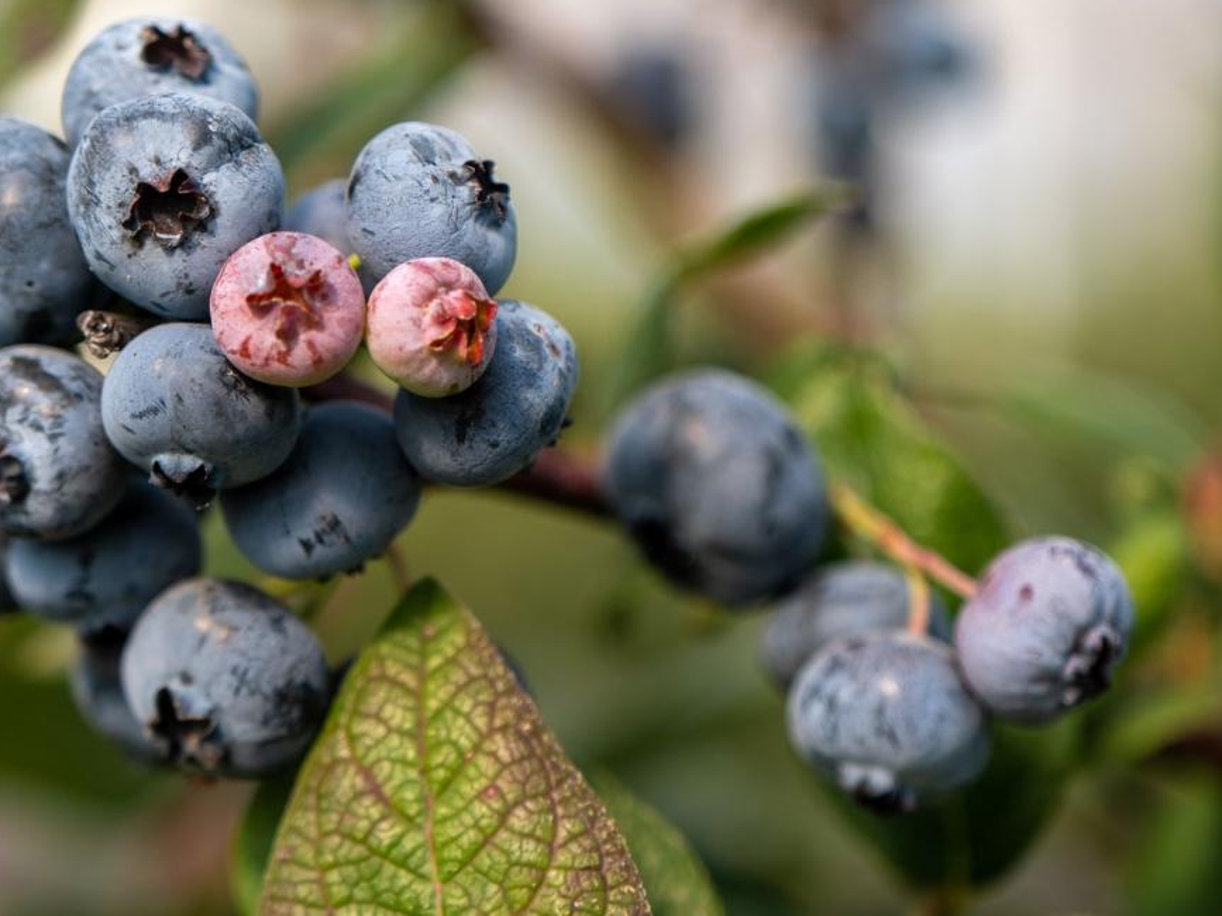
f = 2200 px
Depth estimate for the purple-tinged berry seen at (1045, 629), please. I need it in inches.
about 5.9 inches

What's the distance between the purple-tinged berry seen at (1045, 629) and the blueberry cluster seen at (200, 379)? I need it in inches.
about 2.4 inches

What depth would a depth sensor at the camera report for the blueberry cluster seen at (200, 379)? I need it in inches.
about 5.4 inches

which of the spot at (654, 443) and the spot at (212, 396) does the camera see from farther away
the spot at (654, 443)

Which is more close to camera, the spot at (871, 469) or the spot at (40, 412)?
the spot at (40, 412)

